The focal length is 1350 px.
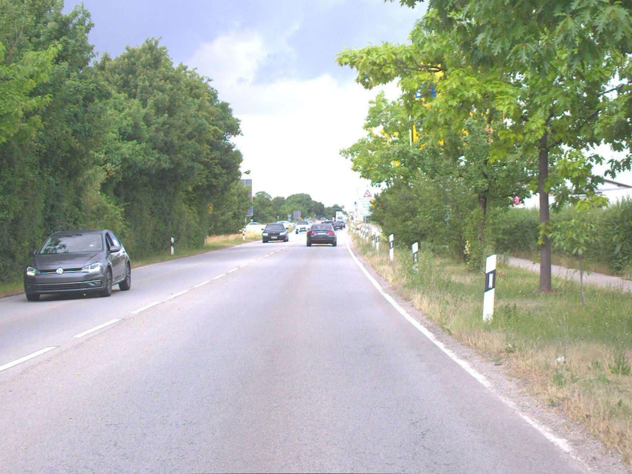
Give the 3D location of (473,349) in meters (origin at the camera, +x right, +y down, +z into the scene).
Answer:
(1.77, 1.27, 15.33)

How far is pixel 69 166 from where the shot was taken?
4289 cm

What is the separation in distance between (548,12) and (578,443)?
686 cm

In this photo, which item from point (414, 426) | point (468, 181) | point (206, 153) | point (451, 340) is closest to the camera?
point (414, 426)

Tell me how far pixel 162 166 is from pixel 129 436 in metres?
46.9

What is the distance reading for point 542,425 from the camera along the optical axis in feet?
32.3

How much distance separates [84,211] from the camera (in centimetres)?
4457

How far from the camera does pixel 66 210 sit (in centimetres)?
4101

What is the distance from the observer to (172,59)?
60.5m

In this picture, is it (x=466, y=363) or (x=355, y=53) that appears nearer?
(x=466, y=363)

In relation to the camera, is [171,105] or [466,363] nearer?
[466,363]

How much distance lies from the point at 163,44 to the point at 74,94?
25.1 metres

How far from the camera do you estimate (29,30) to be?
3537 cm

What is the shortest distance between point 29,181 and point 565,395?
25.3m

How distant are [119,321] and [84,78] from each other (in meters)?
18.8

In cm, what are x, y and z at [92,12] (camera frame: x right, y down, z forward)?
(-662, -662, 3997)

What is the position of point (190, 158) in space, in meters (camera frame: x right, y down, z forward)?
(-5.64, -3.49, 60.75)

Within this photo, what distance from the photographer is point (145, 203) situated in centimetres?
5744

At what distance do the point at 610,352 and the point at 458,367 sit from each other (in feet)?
5.43

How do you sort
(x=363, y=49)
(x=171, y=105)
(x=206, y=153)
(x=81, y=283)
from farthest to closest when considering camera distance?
(x=206, y=153)
(x=171, y=105)
(x=81, y=283)
(x=363, y=49)

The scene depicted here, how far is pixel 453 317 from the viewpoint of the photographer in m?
18.5

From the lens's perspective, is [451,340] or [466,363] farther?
[451,340]

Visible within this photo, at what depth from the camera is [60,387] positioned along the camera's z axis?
11.9 meters
